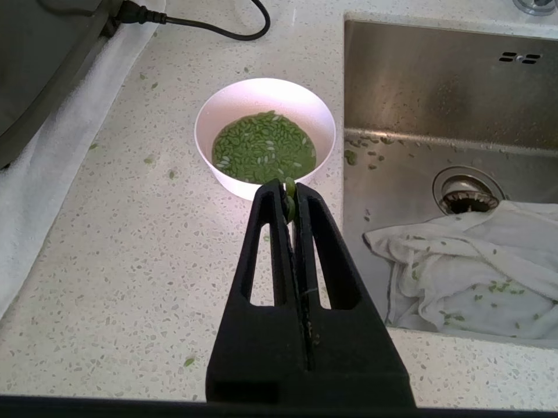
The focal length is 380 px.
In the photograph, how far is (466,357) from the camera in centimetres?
28.7

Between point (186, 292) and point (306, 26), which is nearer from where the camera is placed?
point (186, 292)

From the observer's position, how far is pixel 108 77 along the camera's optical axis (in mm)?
423

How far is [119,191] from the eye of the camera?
14.07 inches

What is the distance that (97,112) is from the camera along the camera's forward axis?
1.311 feet

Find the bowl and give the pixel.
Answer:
[229,115]

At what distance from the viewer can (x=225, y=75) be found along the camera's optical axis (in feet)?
1.454

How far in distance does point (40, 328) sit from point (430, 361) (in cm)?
30.6

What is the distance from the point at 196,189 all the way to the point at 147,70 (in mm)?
184

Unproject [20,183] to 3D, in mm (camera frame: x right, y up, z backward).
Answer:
(-251, 25, -345)

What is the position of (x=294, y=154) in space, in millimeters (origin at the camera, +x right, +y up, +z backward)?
(15, 54, -372)

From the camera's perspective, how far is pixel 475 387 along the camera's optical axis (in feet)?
0.902

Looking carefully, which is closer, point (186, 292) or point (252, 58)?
point (186, 292)

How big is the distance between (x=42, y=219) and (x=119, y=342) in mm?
142

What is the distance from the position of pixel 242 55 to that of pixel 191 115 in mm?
113

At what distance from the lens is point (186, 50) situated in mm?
462

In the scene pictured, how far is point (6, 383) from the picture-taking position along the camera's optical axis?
269 millimetres
